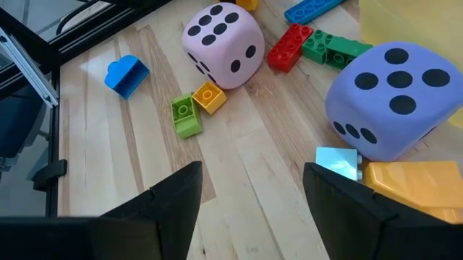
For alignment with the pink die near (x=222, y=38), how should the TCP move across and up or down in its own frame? It's 0.022 metres left and 0.061 metres up in the gripper's frame.
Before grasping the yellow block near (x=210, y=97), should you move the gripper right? No
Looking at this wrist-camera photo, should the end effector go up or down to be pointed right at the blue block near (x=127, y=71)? In the picture, up.
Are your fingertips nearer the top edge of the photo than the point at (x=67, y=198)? Yes.
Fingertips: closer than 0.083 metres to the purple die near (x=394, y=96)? No
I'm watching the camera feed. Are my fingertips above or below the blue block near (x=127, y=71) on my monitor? The fingertips appear below the blue block near (x=127, y=71) in the picture.
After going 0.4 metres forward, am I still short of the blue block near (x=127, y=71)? No
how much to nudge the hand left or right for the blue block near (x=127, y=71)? Probably 0.175 metres left.
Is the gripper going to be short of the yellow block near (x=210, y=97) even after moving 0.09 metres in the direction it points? Yes
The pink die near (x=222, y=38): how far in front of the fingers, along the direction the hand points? 0.190 metres ahead.
